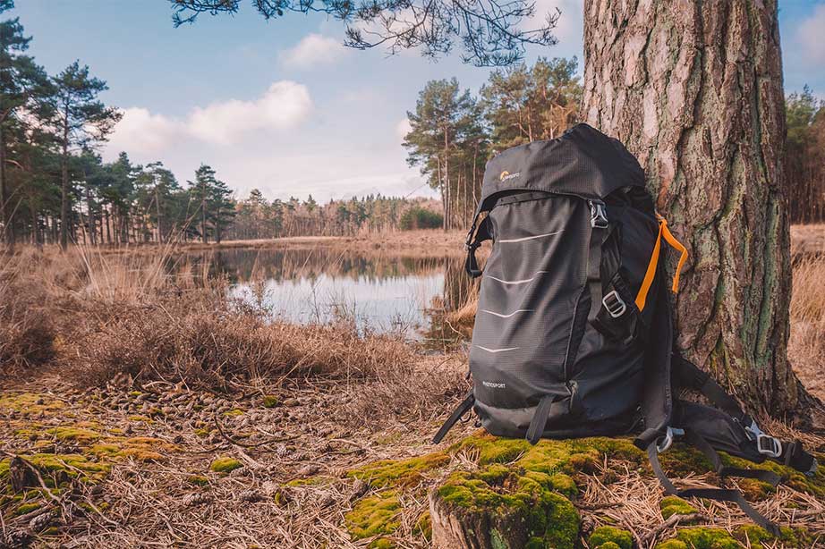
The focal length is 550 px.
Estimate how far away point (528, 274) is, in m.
0.988
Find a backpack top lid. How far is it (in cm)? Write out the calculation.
Position in the image: (565, 166)
Edge pixels: (484, 172), (638, 163)
Size in pixels = √((638 − 484)² + (172 − 163)²) = 154 px
Actual size ≈ 27.5 cm
Distance from the camera = focal length × actual size ÷ size in pixels = 550 × 27.5 ÷ 154 = 98.2 cm
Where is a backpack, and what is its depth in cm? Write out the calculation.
Position in the image: (591, 316)
Edge pixels: (497, 156), (773, 531)
Size in pixels = √((773 − 497)² + (531 − 156)²) = 466 px
Actual size ≈ 81.4 cm
Distance from the camera = focal length × actual size ÷ size in pixels = 550 × 81.4 ÷ 466 = 96.1 cm
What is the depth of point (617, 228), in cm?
94.5
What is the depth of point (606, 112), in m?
1.165
